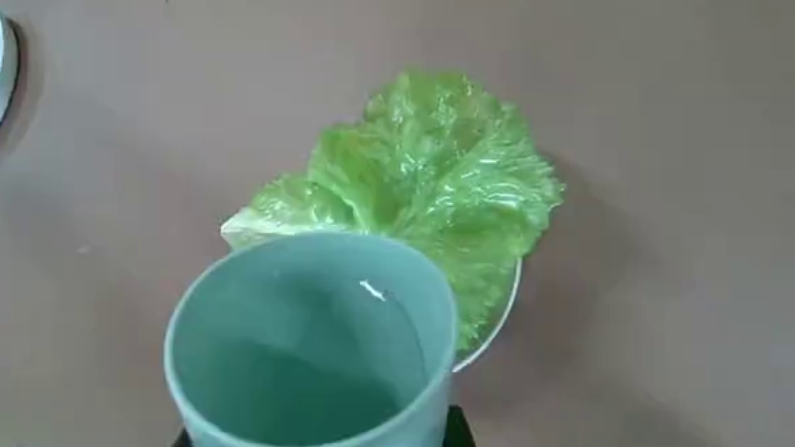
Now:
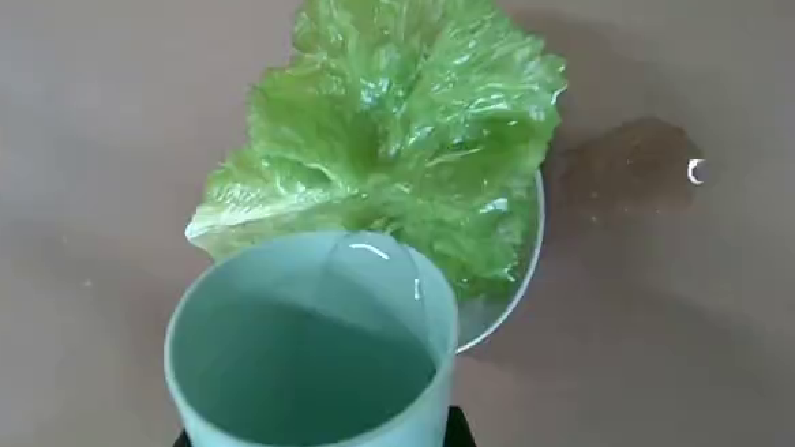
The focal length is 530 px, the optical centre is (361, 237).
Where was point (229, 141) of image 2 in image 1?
[266, 169]
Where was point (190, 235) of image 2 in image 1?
[225, 229]
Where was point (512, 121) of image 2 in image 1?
[513, 217]
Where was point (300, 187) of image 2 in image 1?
[329, 219]
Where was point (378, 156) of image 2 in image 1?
[398, 214]
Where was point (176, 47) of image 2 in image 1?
[246, 81]
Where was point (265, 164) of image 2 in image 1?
[308, 192]
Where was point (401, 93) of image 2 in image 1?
[433, 173]
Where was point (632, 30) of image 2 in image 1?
[610, 183]
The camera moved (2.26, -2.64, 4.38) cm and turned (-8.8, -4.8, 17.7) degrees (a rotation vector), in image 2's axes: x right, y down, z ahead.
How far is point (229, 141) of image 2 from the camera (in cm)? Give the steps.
Same point in image 1: (266, 169)
Lens distortion: small
Without the rotation = (266, 169) rotated by (8.8, 4.8, -17.7) degrees = (280, 113)
Shift in x = 280 - 229 = 51 px
Pixels from centre = 280 - 361 = -81 px
Depth = (focal length × move right - pixels from centre × move ahead) / shift = (530 × 2.26 - (-81) × 4.38) / 51 = (1197.8 - (-354.78)) / 51 = 1552.58 / 51 = 30.4 cm
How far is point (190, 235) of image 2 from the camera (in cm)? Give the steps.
Same point in image 1: (225, 229)
Lens distortion: small
Without the rotation = (225, 229) rotated by (8.8, 4.8, -17.7) degrees = (261, 184)
Shift in x = 261 - 190 = 71 px
Pixels from centre = 261 - 361 = -100 px
Depth = (focal length × move right - pixels from centre × move ahead) / shift = (530 × 2.26 - (-100) × 4.38) / 71 = (1197.8 - (-438)) / 71 = 1635.8 / 71 = 23.0 cm
